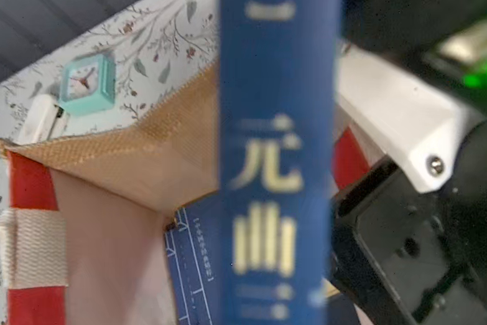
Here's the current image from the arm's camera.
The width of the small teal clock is 0.072 metres.
